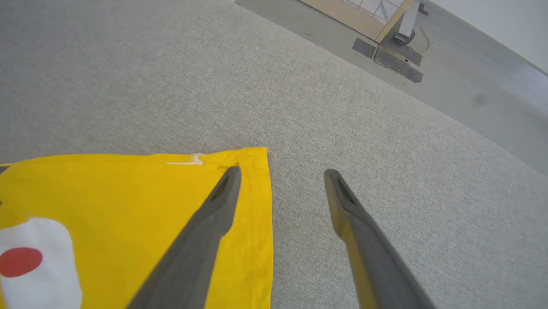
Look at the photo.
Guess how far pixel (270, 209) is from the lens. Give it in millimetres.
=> Around 176mm.
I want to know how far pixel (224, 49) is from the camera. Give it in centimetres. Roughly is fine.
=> Around 21cm.
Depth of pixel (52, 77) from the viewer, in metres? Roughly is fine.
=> Around 0.18m.
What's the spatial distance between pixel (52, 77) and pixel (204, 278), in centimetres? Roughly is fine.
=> Around 24cm.
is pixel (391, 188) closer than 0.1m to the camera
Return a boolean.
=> False
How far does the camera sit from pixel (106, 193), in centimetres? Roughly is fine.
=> Around 16cm.
